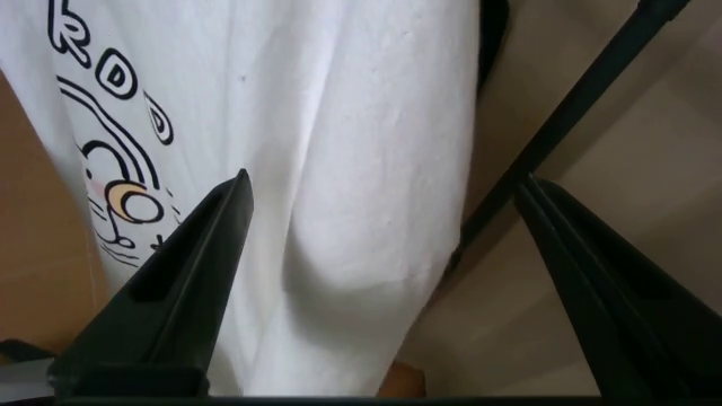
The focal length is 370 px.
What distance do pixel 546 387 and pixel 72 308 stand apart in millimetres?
1194

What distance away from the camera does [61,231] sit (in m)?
1.100

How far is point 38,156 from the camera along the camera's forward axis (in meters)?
1.231

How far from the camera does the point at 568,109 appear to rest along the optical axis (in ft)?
0.875

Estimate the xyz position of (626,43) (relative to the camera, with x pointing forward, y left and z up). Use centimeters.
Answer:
(22.8, -17.1, 10.2)

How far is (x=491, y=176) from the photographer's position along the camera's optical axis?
2.276 feet

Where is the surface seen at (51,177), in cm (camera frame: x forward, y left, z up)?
(119.9, 103.4, 8.3)

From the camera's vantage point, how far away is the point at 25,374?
684 mm

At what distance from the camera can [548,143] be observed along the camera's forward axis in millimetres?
286

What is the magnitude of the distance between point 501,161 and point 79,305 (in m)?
1.146

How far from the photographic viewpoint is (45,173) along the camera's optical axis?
1199mm

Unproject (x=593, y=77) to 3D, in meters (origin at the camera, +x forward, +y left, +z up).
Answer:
(0.249, -0.163, 0.087)

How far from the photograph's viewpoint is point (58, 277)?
1017mm

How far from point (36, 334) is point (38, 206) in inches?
16.71

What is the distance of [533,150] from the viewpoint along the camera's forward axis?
29.7cm
